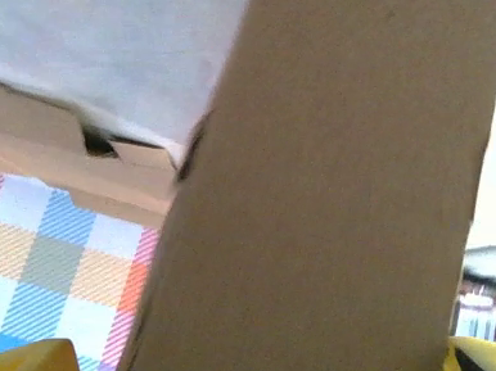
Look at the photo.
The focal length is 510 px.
**Tell me the gap between the fingertips and the box near (284, 352). A rough figure will do. Use a full sentence.**
The separation between the fingertips and the box near (284, 352) measures 1 cm.

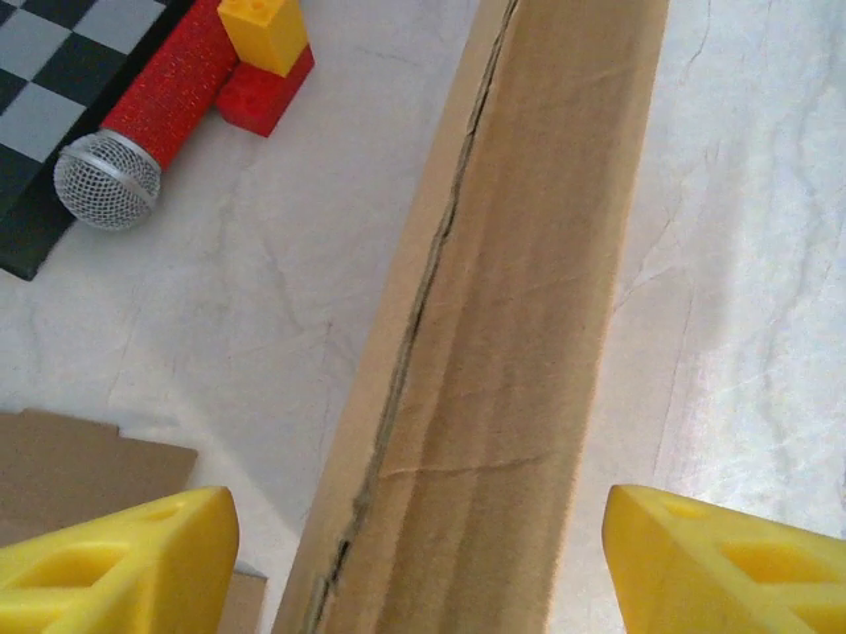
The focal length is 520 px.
**Tell me the gap between the fingertips and the box near (72, 472). A rough figure will do. Use a full sentence.**
The separation between the fingertips and the box near (72, 472) measures 24 cm.

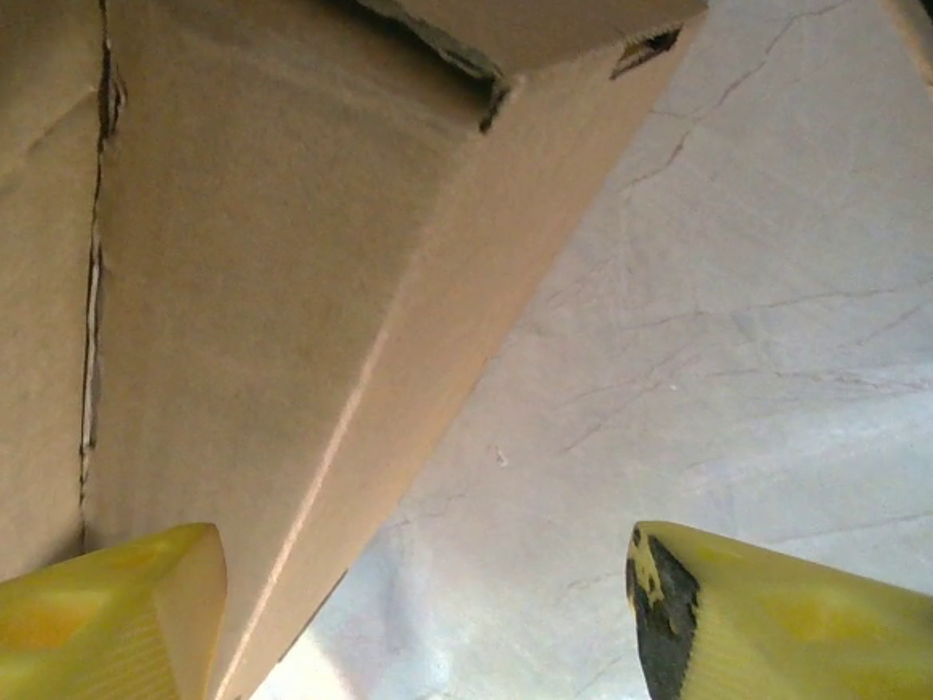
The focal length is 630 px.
**Tell me the gap between the fingertips and the box near (363, 131). A rough figure will do. Use a full sentence.**
The separation between the fingertips and the box near (363, 131) measures 6 cm.

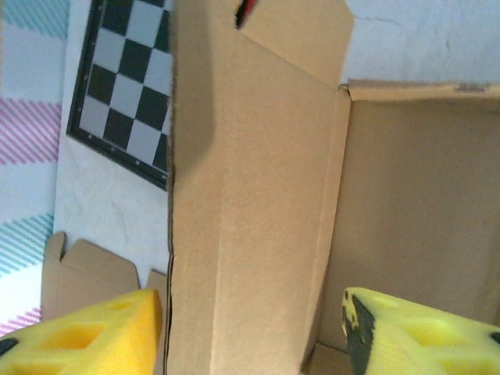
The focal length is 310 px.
**Tell me the gap between the fingertips and the checkerboard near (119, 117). A rough figure will do. Use a full sentence.**
The separation between the fingertips and the checkerboard measures 33 cm.

